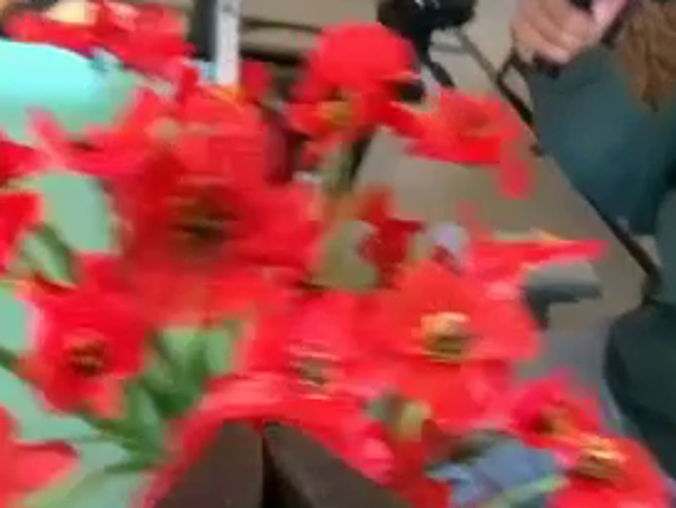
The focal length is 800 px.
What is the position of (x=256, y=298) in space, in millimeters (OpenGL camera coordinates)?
(-19, -10, -182)

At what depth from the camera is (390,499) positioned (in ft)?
0.266

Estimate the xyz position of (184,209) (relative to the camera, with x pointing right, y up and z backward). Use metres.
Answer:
(-0.035, 0.010, -0.180)

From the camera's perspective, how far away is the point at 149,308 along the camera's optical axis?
176 millimetres

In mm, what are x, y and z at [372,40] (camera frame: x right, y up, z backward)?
(9, 62, -244)

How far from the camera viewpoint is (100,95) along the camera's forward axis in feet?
2.594

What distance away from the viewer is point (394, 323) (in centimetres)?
18.4

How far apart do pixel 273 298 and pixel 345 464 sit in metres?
0.095

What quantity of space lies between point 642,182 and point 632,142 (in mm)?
49

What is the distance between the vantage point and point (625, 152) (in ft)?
2.974

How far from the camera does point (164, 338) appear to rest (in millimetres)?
177

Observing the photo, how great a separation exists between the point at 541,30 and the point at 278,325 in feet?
2.265

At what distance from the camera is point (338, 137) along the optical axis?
0.752 ft

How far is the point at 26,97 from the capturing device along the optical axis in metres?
0.746

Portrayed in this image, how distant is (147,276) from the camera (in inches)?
6.97
